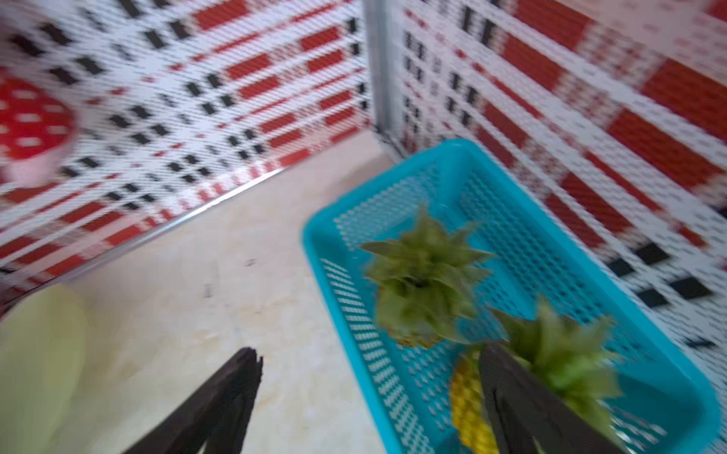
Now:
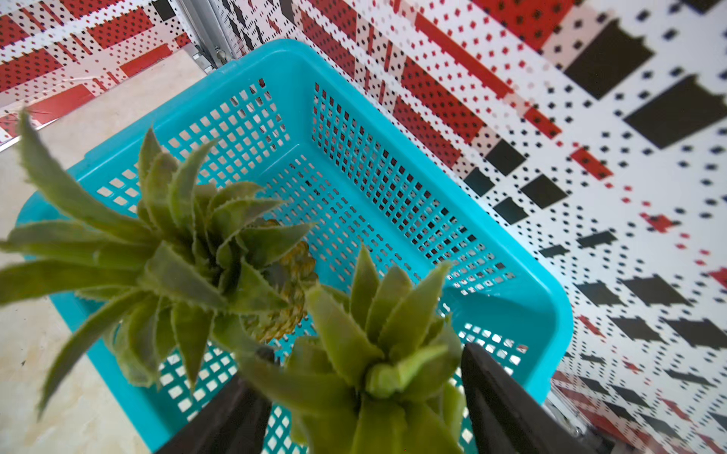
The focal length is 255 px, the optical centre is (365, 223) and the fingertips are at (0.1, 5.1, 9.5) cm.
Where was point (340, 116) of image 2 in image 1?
[490, 194]
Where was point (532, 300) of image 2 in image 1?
[672, 388]
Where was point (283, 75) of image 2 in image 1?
[450, 160]
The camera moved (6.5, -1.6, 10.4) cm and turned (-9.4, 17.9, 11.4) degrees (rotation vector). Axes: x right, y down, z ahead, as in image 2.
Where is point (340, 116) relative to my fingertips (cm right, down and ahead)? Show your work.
In image 1: (490, 194)
Lens distortion: small
Without the rotation = (490, 194) rotated by (9.4, -17.9, -11.4) degrees = (393, 140)
Shift in x = 393 − 340 = 53 px
Pixels from centre = 393 − 365 = 28 px
Depth = (focal length × move right − pixels from centre × move ahead) / shift = (255 × 6.5 − 28 × 10.4) / 53 = (1657.5 − 291.2) / 53 = 1366.3 / 53 = 25.8 cm
Right of the camera ≈ -2.6 cm
Down from the camera ≈ -10.2 cm
From the fingertips = (right, down, depth) − fingertips = (-2.6, -10.2, 25.8) − (0.1, 5.1, 9.5) = (-2.7, -15.3, 16.3) cm
Would closing now pinch that exact spot? no
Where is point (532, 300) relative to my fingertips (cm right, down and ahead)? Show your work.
In image 1: (672, 388)
Lens distortion: small, but non-square pixels can throw off triangulation
Depth ≈ 21.0 cm
Right of the camera ≈ 13.7 cm
Down from the camera ≈ 5.9 cm
From the fingertips = (right, down, depth) − fingertips = (13.7, 5.9, 21.0) − (0.1, 5.1, 9.5) = (13.6, 0.8, 11.5) cm
Would closing now pinch that exact spot? no
